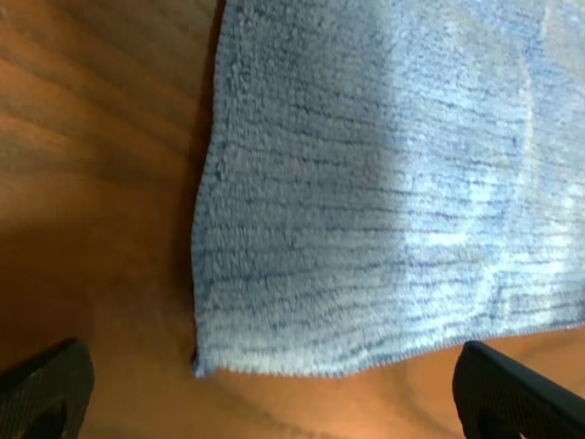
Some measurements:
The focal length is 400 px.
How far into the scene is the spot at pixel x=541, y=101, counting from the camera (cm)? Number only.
20
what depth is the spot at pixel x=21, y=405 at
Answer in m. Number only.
0.07
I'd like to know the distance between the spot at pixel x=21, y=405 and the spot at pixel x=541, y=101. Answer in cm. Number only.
24
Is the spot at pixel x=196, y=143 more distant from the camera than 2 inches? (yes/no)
Yes
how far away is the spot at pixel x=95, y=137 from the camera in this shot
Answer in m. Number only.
0.10
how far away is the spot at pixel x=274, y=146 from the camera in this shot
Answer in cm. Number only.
12
